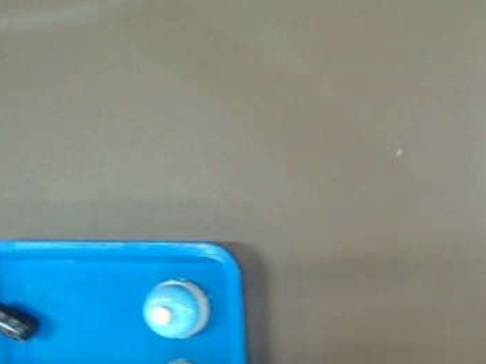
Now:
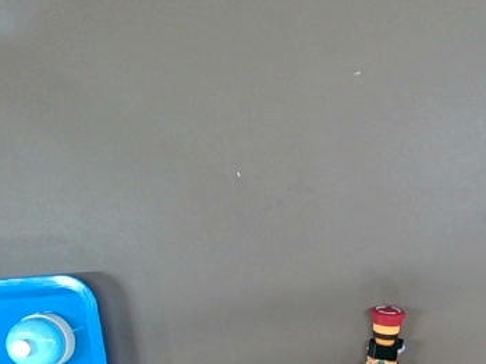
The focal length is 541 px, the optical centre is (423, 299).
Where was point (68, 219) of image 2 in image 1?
[216, 185]
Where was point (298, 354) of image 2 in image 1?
[440, 349]
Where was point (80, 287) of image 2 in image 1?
[224, 258]
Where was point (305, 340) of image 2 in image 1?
[449, 335]
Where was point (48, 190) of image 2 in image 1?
[198, 153]
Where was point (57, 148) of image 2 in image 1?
[213, 110]
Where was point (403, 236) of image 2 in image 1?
out of view
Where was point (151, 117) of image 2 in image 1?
[313, 85]
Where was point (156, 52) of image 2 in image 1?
[327, 15]
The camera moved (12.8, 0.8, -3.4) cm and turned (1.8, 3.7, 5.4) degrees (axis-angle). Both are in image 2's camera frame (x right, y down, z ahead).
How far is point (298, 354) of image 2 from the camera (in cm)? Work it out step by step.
Match in image 1: (440, 349)
Lens distortion: small
Without the rotation = (440, 349) rotated by (-1.8, -3.7, -5.4) degrees = (411, 366)
Parallax in x = 411 - 298 = 113 px
Pixels from centre = 411 - 423 = -12 px
Depth = (focal length · move right - pixels from centre · move ahead) / parallax = (541 · 12.8 - (-12) · (-3.4)) / 113 = (6924.8 - 40.8) / 113 = 6884 / 113 = 60.9 cm
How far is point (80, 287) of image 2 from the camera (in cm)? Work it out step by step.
Match in image 1: (224, 258)
Lens distortion: too large to triangulate
Depth by eye ≈ 57.3 cm
